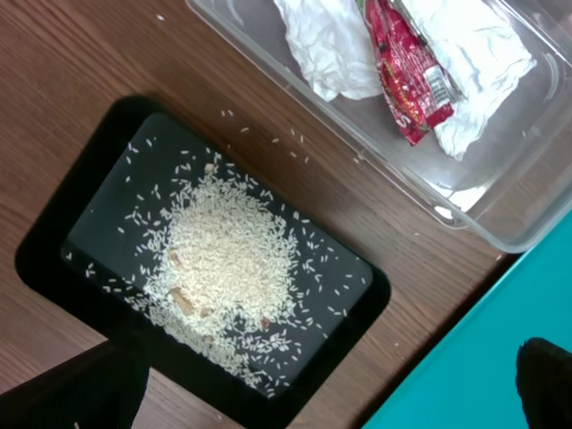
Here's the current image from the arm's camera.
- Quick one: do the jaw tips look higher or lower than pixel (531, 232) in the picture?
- lower
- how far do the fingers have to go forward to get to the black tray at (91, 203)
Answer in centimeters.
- about 24.3 cm
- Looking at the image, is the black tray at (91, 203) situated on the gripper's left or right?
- left
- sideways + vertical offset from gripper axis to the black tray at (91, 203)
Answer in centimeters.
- 21.9 cm to the left, 6.9 cm down
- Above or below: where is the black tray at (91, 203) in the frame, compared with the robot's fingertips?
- above
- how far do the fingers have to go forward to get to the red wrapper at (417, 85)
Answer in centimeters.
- about 26.1 cm
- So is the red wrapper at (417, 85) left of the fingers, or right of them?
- right
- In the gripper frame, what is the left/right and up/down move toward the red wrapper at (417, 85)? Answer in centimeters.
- 6.8 cm to the right, 2.9 cm up
